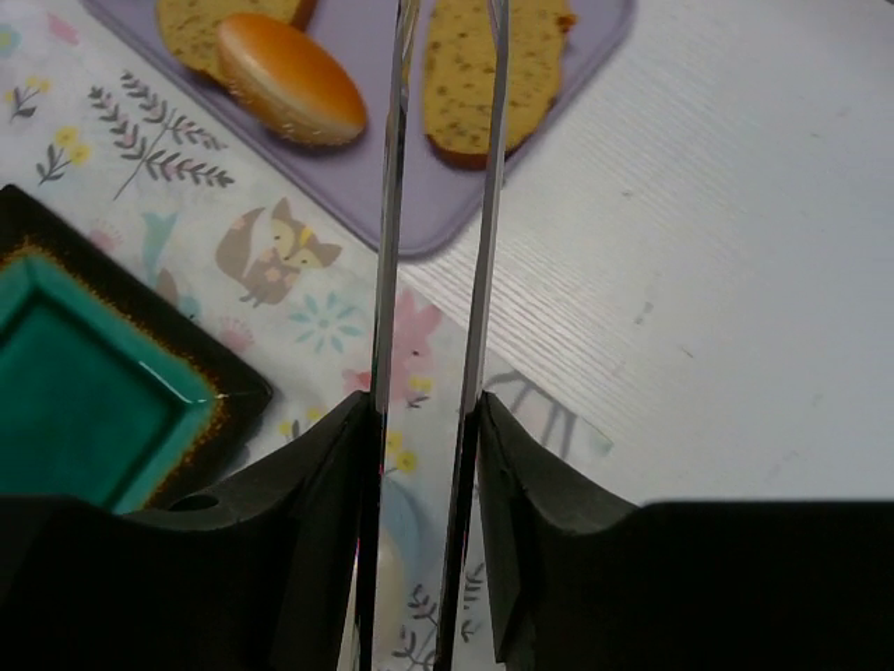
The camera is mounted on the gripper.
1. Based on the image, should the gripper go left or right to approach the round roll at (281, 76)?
left
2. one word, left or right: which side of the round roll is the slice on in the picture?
right
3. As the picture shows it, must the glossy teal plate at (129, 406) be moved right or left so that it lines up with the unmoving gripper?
right
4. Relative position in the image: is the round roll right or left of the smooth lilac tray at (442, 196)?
left
